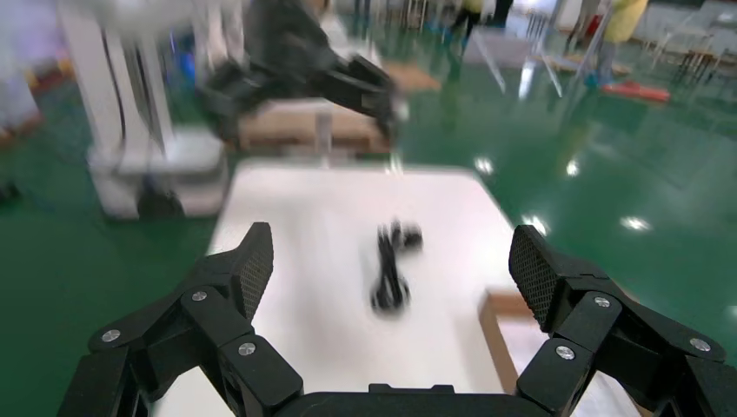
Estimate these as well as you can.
Let me know whether the point at (368, 266) is farther from the camera than 30 cm.
yes
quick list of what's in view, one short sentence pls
A two-jaw gripper, a white tabletop with a dark bundled item and a brown-edged tray or box, another robot arm, a shiny green floor and people in the background.
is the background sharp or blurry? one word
blurry
I'd like the distance from the camera to the point at (376, 252). Tell me briefly.
Maybe 64.3 cm.
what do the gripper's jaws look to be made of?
black plastic with metal screws
The spot at (498, 341) is how far from the camera? Answer in a sentence.
It's roughly 50.0 cm from the lens.
